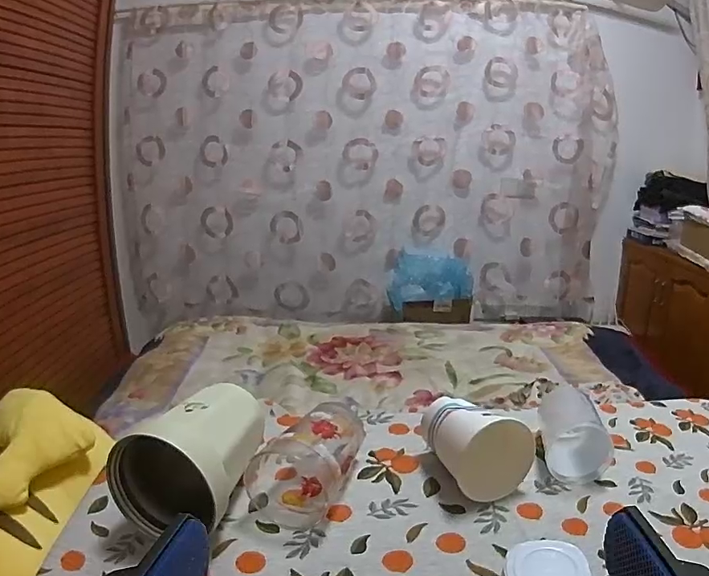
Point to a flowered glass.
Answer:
[308, 463]

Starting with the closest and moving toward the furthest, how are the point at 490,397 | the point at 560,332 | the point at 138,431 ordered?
the point at 138,431
the point at 490,397
the point at 560,332

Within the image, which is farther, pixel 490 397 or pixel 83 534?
pixel 490 397

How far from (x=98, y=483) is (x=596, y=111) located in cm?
238.5

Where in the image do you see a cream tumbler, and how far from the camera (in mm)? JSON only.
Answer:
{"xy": [189, 457], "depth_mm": 287}

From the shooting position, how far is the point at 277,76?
81.57 inches

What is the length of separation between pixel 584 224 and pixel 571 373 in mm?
1188

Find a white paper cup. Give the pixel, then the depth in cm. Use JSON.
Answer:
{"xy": [478, 444], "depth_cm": 33.5}

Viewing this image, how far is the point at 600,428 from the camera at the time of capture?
1.142 ft

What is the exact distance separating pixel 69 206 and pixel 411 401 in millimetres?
968

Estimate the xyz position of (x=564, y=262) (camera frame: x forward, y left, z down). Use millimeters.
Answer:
(2197, -986, -147)

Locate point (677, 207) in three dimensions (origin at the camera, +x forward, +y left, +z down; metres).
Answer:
(1.873, -1.426, -0.426)

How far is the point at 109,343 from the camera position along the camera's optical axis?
1269 mm

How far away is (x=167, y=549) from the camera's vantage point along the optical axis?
0.293 feet

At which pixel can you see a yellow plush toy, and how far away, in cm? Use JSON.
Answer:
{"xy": [0, 504], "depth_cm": 41.6}

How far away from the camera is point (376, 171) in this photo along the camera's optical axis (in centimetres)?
218.2

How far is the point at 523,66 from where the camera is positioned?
2031 mm

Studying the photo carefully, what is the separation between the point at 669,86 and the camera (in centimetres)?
200.4

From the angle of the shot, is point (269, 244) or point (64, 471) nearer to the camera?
point (64, 471)

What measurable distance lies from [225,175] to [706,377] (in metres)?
2.186

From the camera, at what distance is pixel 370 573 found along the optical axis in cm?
28.2

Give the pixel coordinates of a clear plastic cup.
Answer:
(573,444)
